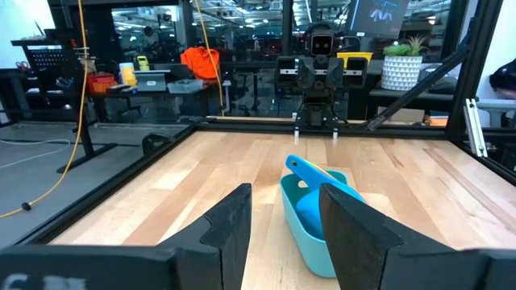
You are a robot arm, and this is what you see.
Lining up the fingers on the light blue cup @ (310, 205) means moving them 4.8 cm to the right and 11.1 cm down.
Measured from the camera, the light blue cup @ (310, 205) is 30.3 cm away.
